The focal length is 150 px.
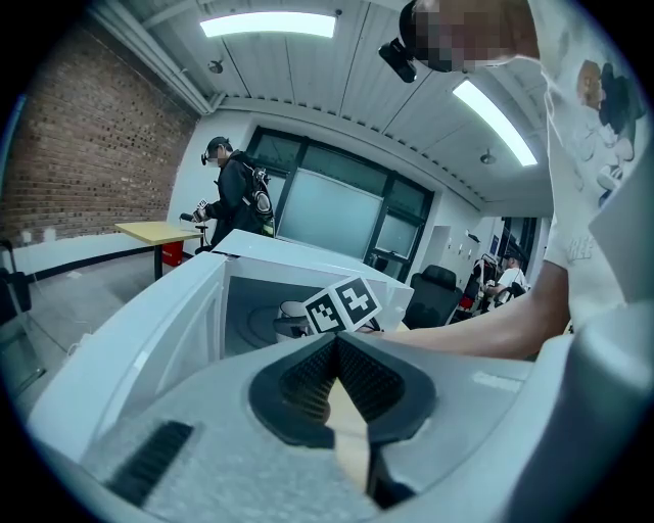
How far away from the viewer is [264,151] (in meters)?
2.236

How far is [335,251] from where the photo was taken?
263.0 cm

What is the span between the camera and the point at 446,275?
1220 millimetres

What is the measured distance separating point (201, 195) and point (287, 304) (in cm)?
277.8

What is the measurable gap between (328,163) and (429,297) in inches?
97.33

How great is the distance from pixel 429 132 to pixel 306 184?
2.007m

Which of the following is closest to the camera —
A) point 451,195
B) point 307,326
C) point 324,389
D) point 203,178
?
point 324,389

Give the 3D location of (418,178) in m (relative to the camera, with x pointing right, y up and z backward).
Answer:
(1.575, 1.447, -2.317)

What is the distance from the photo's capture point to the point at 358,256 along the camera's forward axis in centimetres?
268.1

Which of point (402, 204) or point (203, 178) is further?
point (402, 204)

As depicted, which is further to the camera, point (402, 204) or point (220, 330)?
point (402, 204)

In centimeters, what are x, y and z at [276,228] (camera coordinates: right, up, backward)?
(-86.3, 51.8, -241.6)

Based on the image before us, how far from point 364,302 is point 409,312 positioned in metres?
1.407

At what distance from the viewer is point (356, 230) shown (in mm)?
2589

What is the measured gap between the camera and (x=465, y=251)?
2.069 meters

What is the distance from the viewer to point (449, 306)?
114.3cm

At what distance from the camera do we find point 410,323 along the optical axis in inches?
51.44

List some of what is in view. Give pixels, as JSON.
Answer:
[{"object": "person", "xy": [236, 195]}]
